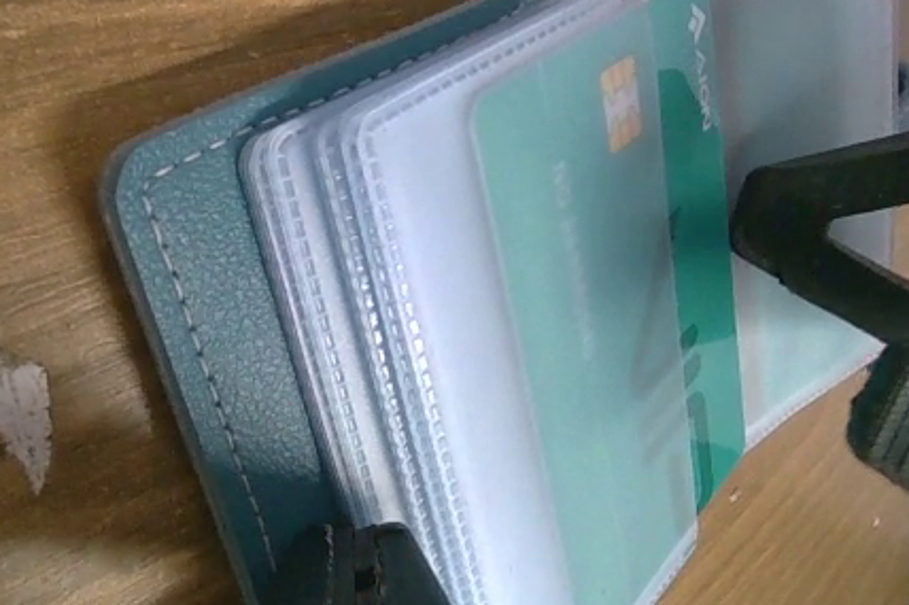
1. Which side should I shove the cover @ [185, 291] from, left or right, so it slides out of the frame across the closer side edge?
right
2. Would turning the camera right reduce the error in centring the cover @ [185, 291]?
no
